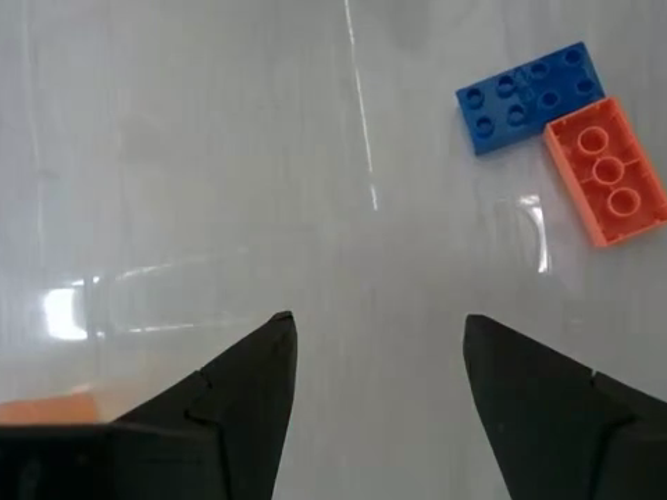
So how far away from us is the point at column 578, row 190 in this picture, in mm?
Roughly 210 millimeters from the viewpoint.

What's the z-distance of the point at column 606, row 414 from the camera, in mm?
Around 60 millimeters.

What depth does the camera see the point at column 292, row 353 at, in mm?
Depth: 97 millimeters.

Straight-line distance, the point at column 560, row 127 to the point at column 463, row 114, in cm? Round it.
Estimated: 5 centimeters.

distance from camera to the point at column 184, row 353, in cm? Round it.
The point at column 184, row 353 sits about 30 centimeters away.

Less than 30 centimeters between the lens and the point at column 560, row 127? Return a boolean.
True

